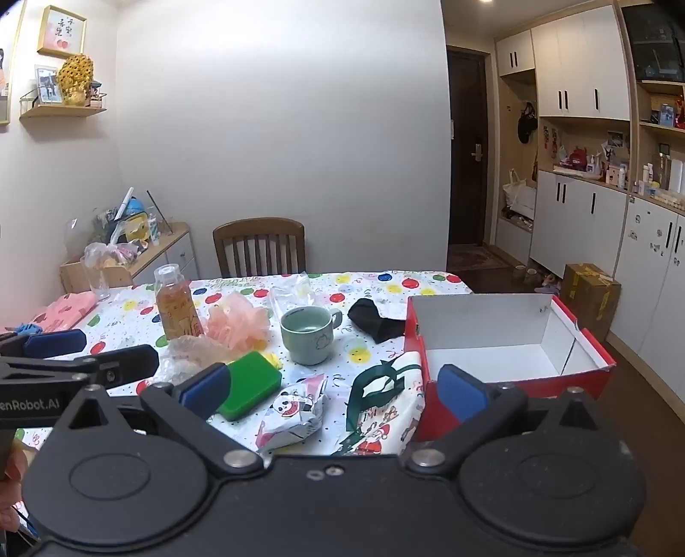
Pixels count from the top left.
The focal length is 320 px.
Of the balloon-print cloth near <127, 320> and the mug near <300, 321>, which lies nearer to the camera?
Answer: the mug
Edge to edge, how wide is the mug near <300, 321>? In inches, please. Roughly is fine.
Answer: approx. 3 in
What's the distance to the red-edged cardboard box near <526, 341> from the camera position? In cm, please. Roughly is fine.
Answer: approx. 53 cm
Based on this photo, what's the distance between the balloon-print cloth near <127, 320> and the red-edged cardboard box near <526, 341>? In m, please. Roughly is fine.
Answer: approx. 0.93 m
